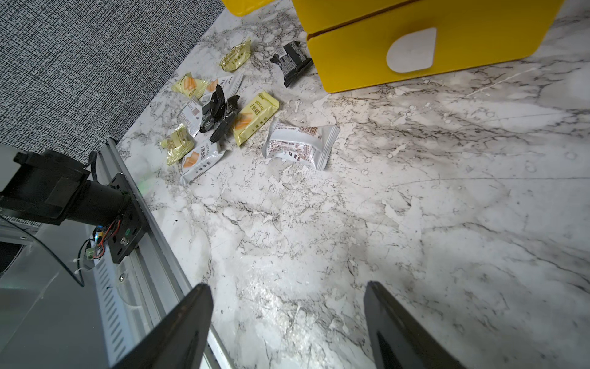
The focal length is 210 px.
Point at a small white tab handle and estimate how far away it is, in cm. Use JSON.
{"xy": [410, 53], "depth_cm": 18.9}
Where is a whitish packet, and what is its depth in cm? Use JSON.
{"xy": [296, 144], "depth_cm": 23.8}
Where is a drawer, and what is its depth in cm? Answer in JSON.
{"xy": [486, 32], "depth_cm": 16.9}
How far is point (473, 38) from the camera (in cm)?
17.5
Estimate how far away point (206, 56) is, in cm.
52.9
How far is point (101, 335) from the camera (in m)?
0.28
